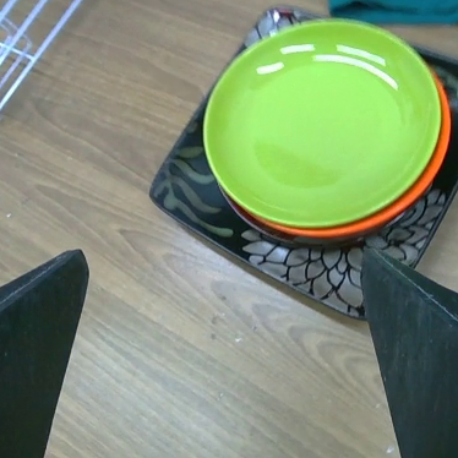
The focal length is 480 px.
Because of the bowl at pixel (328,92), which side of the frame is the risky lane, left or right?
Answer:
right
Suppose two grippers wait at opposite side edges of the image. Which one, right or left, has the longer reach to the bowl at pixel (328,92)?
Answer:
left
